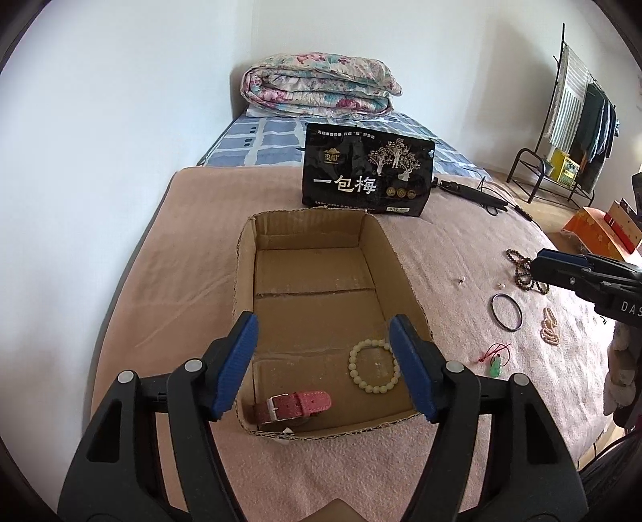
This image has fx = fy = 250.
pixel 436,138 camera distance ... 105.7 cm
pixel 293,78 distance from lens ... 88.4 cm
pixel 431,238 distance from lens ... 41.5 cm
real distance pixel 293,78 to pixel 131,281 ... 102.0 cm
